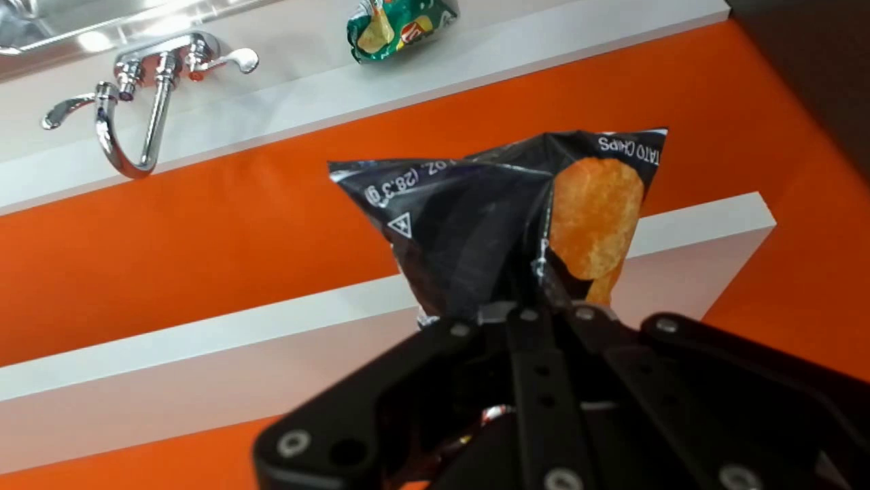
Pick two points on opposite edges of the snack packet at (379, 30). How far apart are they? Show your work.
Physical size ≈ 12.4 cm
Endpoints: (347, 30), (436, 30)
Size in the image = 436 − 347 = 89 px
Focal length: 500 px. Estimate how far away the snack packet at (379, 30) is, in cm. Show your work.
Distance from the camera = focal length × physical size ÷ size in the image = 500 × 12.4 ÷ 89 = 69.7 cm
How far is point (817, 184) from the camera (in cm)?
55.2
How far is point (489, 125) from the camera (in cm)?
67.9
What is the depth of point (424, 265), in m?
0.153
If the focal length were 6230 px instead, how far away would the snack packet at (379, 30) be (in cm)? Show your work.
Distance from the camera = focal length × physical size ÷ size in the image = 6230 × 12.4 ÷ 89 = 868.0 cm
